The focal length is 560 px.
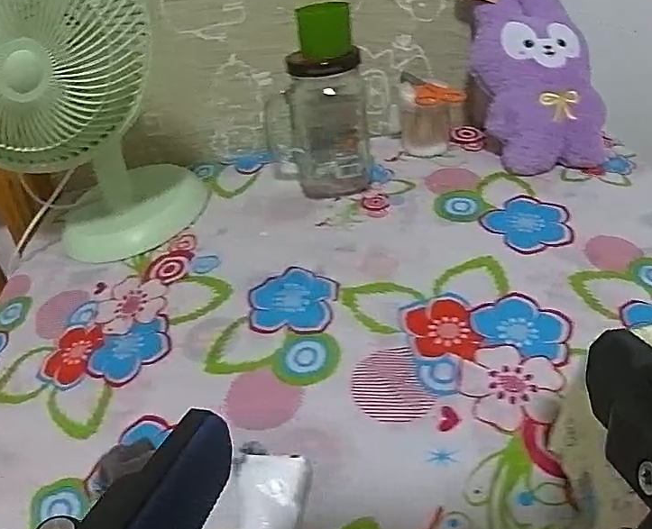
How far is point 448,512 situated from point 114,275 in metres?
0.37

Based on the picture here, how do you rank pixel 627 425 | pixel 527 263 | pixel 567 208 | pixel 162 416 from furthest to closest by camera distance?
pixel 567 208 → pixel 527 263 → pixel 162 416 → pixel 627 425

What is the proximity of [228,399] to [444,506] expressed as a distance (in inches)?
6.26

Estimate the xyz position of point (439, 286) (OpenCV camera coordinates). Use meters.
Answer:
(0.087, 0.017, 0.421)

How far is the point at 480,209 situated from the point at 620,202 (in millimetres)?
141

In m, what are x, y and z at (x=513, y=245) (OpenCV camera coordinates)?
(0.157, -0.016, 0.448)

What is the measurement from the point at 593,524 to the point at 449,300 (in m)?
0.21

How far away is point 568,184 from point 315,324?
30.2 cm

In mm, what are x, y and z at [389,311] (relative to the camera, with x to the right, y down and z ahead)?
(46, 34, 406)

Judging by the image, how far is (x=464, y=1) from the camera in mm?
579

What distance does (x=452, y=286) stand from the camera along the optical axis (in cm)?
41.9

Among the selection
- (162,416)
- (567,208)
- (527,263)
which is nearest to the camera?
(162,416)

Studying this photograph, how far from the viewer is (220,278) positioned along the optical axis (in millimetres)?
474

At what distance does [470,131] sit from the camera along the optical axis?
2.118 feet

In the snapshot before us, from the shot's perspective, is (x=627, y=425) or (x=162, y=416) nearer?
(x=627, y=425)

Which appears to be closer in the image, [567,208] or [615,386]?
[615,386]

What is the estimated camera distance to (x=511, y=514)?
26.1 cm

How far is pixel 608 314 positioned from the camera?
1.193 feet

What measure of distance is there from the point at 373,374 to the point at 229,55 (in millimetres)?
420

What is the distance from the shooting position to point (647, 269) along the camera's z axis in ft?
1.30

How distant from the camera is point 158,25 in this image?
1.890 ft

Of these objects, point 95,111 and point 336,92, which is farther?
point 336,92

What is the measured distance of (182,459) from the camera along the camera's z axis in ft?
0.33
